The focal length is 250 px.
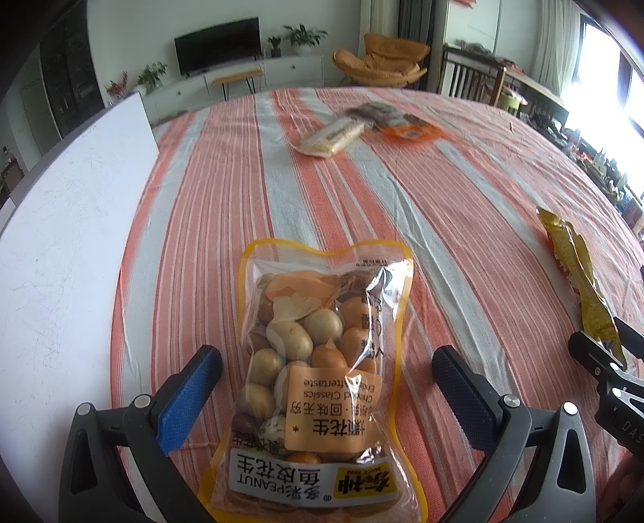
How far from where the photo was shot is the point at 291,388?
0.081 meters

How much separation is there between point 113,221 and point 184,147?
16.5cm

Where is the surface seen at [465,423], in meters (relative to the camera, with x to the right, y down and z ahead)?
(0.052, 0.054, 0.071)

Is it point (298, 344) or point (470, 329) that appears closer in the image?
point (298, 344)

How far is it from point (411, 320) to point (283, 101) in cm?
38.9

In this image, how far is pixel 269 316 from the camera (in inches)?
4.04

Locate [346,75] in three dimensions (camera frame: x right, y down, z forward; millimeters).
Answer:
(157, -1470, 1358)

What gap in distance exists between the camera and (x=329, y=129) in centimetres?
22.3

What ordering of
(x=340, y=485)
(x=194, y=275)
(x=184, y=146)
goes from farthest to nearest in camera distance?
1. (x=184, y=146)
2. (x=194, y=275)
3. (x=340, y=485)

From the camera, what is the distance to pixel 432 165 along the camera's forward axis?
0.215 meters

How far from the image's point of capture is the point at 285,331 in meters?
0.094

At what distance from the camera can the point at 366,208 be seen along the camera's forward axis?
17.2cm

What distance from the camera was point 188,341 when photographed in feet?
0.383

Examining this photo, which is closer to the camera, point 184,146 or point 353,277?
point 353,277

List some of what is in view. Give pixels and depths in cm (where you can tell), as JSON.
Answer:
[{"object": "pale pack", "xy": [332, 139], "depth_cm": 21.1}, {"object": "white board", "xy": [60, 241]}, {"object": "striped cloth", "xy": [463, 225], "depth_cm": 16.6}, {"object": "yellow pouch", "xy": [580, 282]}, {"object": "orange pack", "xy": [397, 123], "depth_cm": 25.2}, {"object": "peanut bag", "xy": [322, 386], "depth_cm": 8.1}]

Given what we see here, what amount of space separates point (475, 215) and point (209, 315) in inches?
8.08

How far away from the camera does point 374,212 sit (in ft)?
0.559

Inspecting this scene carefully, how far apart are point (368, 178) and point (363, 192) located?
0.073 ft
